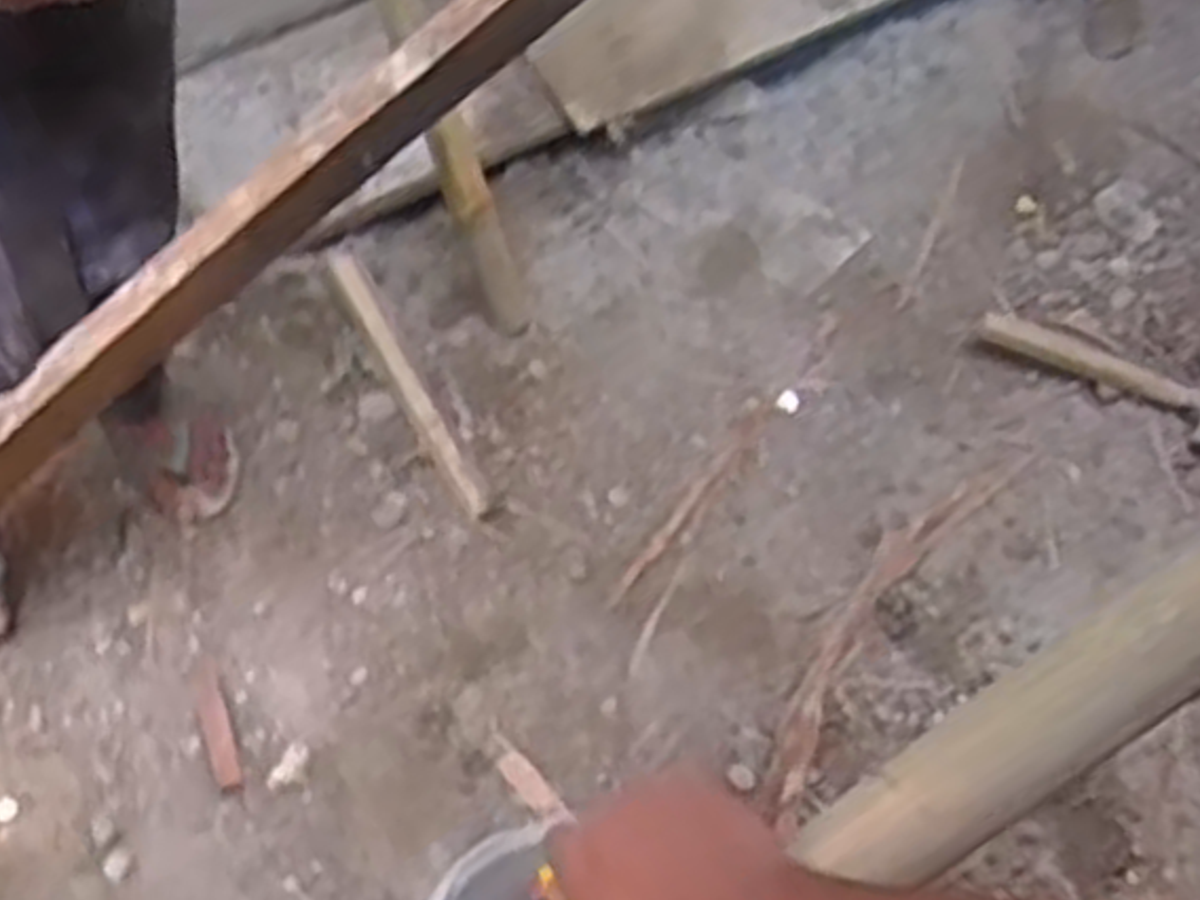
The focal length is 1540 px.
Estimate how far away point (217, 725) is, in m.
1.60
